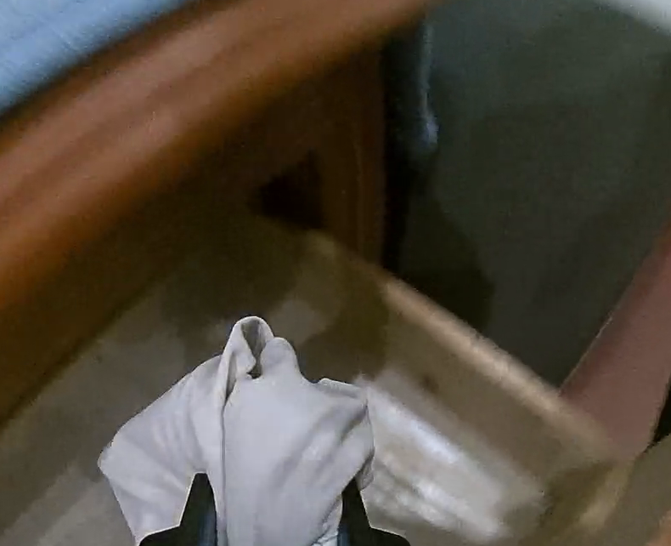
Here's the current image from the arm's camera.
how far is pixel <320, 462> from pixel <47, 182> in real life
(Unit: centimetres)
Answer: 9.1
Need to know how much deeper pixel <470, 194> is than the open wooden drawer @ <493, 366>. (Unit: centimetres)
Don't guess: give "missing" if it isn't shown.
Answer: 16.1
